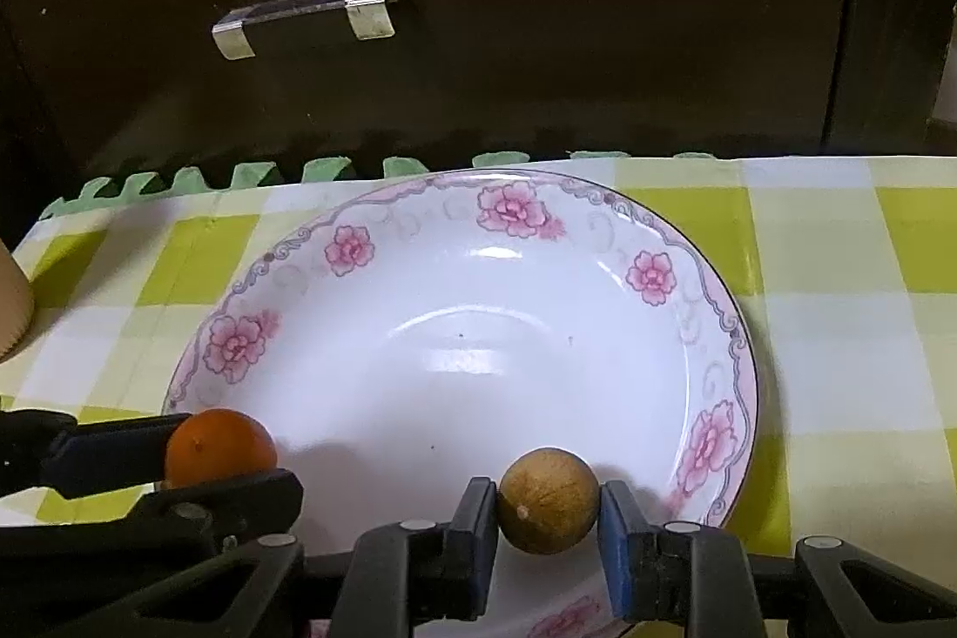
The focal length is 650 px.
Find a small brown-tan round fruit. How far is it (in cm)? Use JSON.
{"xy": [548, 500], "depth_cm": 13.5}
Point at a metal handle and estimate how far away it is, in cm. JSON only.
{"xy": [373, 14], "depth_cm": 23.4}
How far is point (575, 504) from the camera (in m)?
0.136
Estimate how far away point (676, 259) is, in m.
0.203
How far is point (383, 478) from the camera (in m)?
0.197
